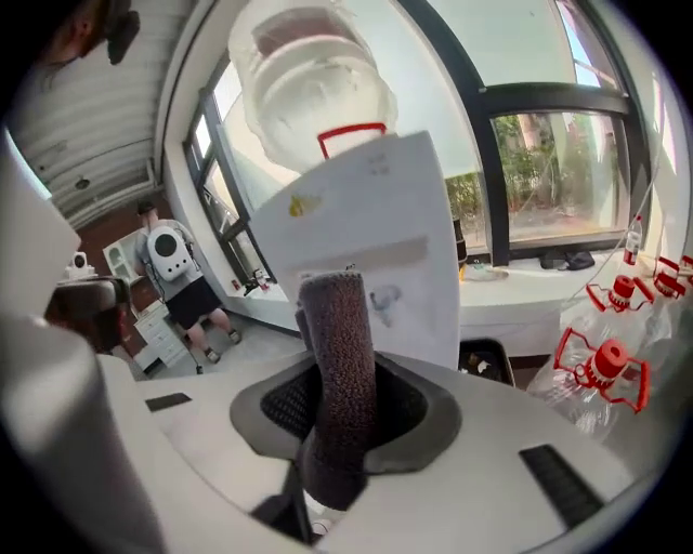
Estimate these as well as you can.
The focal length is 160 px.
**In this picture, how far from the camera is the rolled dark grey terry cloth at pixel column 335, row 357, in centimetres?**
7.2

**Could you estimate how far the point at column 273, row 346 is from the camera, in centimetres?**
128.9

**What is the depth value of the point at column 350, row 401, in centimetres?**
7.3

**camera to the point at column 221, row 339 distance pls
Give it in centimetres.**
168.7

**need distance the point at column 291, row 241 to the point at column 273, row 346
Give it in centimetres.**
138.0

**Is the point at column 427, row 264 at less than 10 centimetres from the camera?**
no

